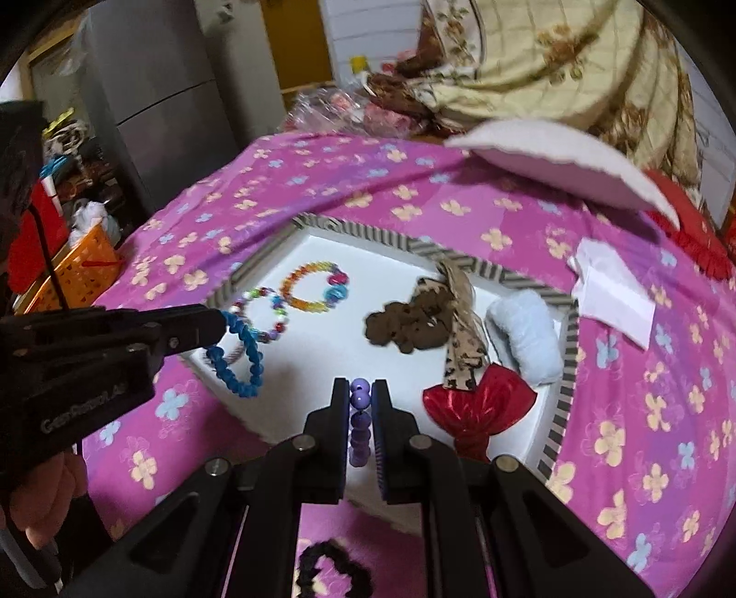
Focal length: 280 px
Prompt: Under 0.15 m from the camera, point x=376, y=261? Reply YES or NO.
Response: NO.

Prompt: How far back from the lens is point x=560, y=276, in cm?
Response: 26.6 cm.

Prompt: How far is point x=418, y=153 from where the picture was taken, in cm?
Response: 51.5 cm.

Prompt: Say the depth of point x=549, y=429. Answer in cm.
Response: 15.5 cm.

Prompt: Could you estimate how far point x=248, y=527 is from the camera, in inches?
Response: 1.6 in.

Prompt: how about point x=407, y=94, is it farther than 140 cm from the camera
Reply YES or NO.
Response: NO.

